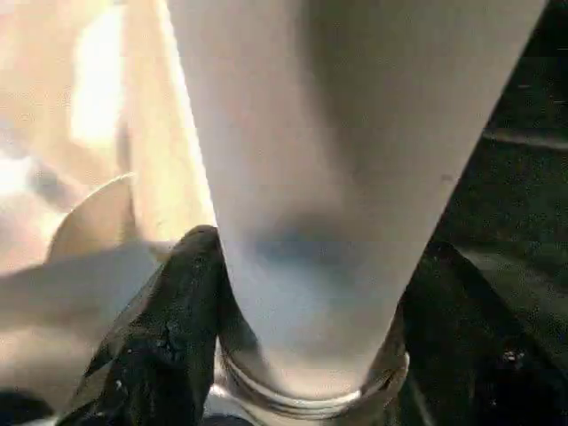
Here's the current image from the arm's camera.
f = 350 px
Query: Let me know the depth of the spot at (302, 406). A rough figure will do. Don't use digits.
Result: ten centimetres
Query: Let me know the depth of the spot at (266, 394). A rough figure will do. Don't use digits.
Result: ten centimetres
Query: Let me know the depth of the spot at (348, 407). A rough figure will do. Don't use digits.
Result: ten centimetres
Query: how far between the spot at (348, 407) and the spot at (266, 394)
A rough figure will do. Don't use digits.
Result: two centimetres
